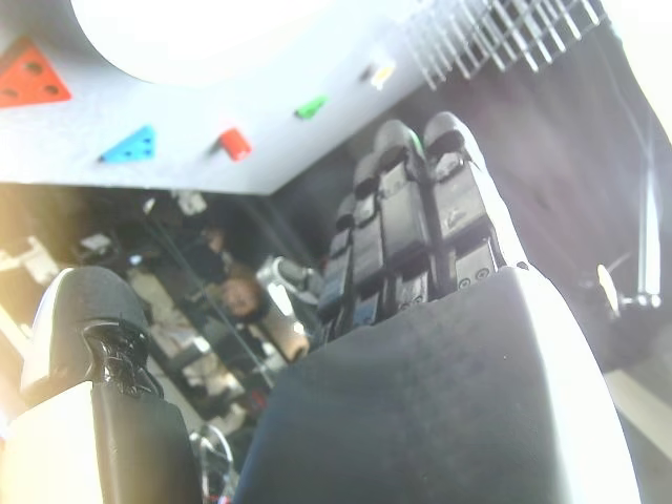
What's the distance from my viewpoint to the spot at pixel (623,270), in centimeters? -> 55.7 centimeters, roughly.
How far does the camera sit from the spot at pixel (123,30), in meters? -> It's about 0.213 meters away.
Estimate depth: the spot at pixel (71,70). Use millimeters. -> Around 215 millimeters.
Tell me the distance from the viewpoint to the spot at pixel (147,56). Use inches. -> Looks like 9.6 inches.
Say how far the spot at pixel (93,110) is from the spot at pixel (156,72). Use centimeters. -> It's about 5.6 centimeters.
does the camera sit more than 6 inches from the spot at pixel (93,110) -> yes
